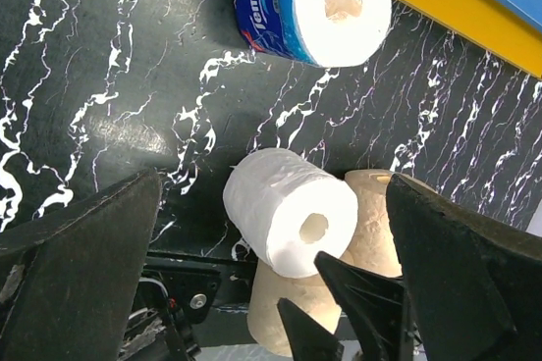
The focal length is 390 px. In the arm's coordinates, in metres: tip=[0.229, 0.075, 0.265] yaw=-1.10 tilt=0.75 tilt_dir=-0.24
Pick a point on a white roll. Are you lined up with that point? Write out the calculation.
White roll: at (294, 212)
Spot straight below the gripper: (133, 73)
Error right in the image ≈ 0.110 m
Error up in the image ≈ -0.125 m
Image right, in the arm's axes = (cos(yaw), sin(yaw)) = (cos(-1.10), sin(-1.10)) = (0.454, -0.891)
Image up, in the arm's axes = (-sin(yaw), cos(yaw)) = (0.891, 0.454)
Move = error right · image right + error up · image up = 0.110 · (0.454, -0.891) + (-0.125) · (0.891, 0.454) = (-0.061, -0.155) m
Target = tip + move = (0.229, 0.075) + (-0.061, -0.155) = (0.168, -0.080) m
Distance to move = √((-0.061)² + (-0.155)²) = 0.167 m
Lined up (within 0.02 m)? 0.167 ≥ 0.02, so no
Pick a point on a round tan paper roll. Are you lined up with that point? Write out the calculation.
Round tan paper roll: at (372, 248)
Spot straight below the gripper: (133, 73)
Error right in the image ≈ 0.235 m
Error up in the image ≈ -0.221 m
Image right, in the arm's axes = (cos(yaw), sin(yaw)) = (cos(-1.10), sin(-1.10)) = (0.454, -0.891)
Image up, in the arm's axes = (-sin(yaw), cos(yaw)) = (0.891, 0.454)
Move = error right · image right + error up · image up = 0.235 · (0.454, -0.891) + (-0.221) · (0.891, 0.454) = (-0.090, -0.310) m
Target = tip + move = (0.229, 0.075) + (-0.090, -0.310) = (0.139, -0.235) m
Distance to move = √((-0.090)² + (-0.310)²) = 0.323 m
Lined up (within 0.02 m)? 0.323 ≥ 0.02, so no
